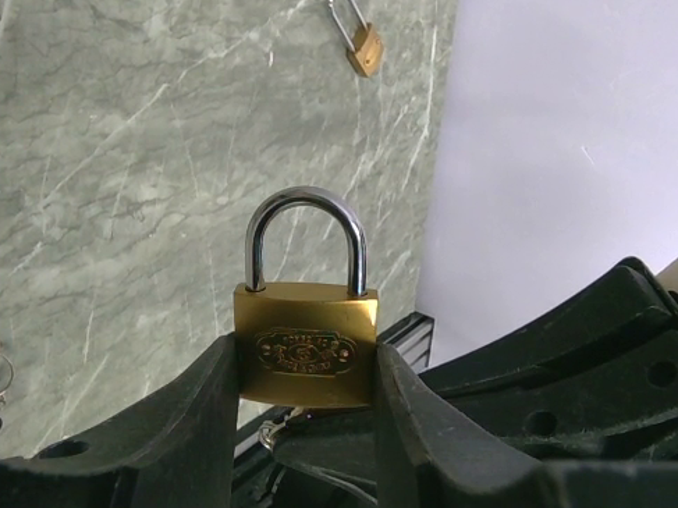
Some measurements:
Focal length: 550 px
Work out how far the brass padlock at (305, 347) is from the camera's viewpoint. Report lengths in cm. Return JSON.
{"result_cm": 13.7}
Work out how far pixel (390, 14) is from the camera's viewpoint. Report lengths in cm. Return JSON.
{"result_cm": 45.1}
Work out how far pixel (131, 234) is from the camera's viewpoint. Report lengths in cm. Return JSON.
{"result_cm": 30.4}
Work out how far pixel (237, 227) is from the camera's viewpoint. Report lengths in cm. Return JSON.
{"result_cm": 37.2}
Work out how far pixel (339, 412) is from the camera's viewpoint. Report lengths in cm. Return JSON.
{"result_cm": 16.3}
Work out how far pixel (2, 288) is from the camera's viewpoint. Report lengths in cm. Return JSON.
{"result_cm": 25.3}
